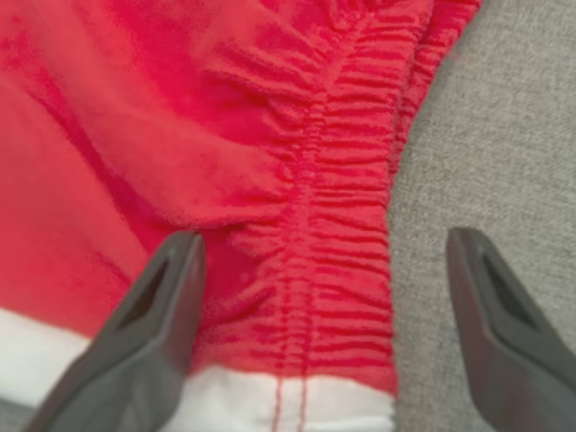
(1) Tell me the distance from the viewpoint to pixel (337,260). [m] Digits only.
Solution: 0.108
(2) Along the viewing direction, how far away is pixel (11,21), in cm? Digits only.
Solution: 16.0
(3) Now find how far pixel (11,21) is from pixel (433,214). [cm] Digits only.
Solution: 12.0
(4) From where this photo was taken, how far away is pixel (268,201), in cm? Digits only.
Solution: 11.5
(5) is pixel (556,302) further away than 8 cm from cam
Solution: Yes
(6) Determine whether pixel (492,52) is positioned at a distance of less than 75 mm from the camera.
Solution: No
